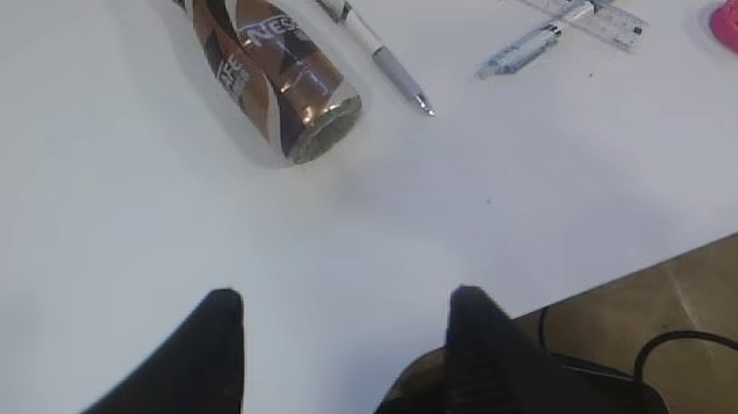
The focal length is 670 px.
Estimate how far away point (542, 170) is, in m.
0.423
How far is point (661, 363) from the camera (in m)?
1.093
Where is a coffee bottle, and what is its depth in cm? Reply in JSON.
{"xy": [301, 103], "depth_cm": 36.2}
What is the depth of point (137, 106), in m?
0.415
